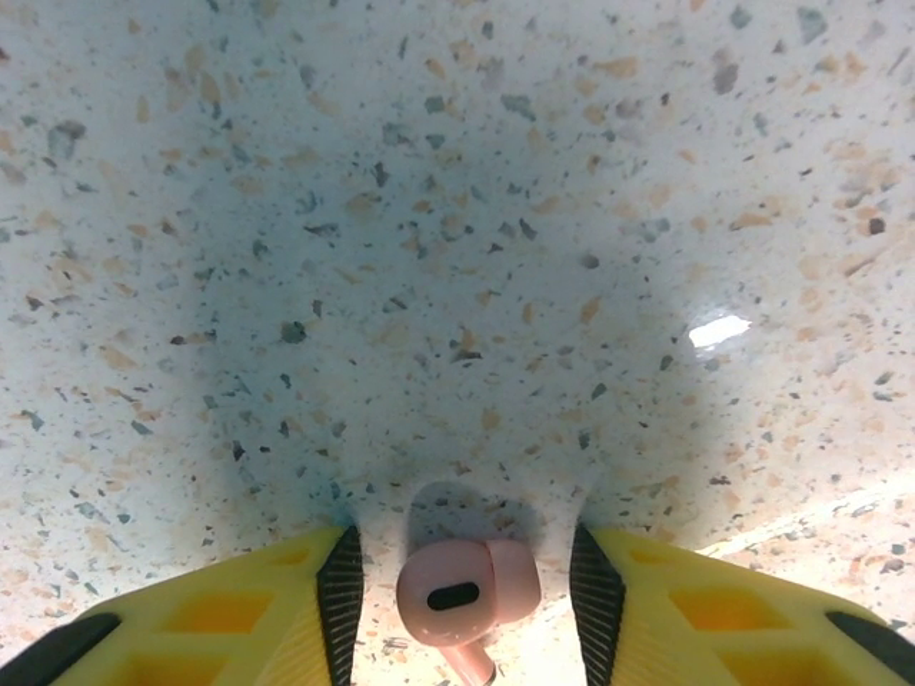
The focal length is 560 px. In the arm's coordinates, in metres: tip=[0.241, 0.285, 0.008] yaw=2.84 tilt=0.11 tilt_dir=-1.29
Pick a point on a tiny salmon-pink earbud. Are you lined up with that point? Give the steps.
Tiny salmon-pink earbud: pixel (459, 586)
Where the gripper would land: (467, 556)
Offset right in the picture: about 0.000 m
Offset up in the picture: about 0.004 m
Picture right, in the arm's axes = (cos(yaw), sin(yaw)) = (cos(2.84), sin(2.84)) = (-0.955, 0.297)
Picture up, in the arm's axes = (-sin(yaw), cos(yaw)) = (-0.297, -0.955)
Move = offset right * picture right + offset up * picture up = 0.000 * (-0.955, 0.297) + 0.004 * (-0.297, -0.955) = (-0.001, -0.004) m
Goal = tip + move = (0.241, 0.285) + (-0.001, -0.004) = (0.240, 0.281) m
Distance to move = sqrt((-0.001)^2 + (-0.004)^2) = 0.004 m
Lined up (within 0.02 m)? 0.004 < 0.02, so yes
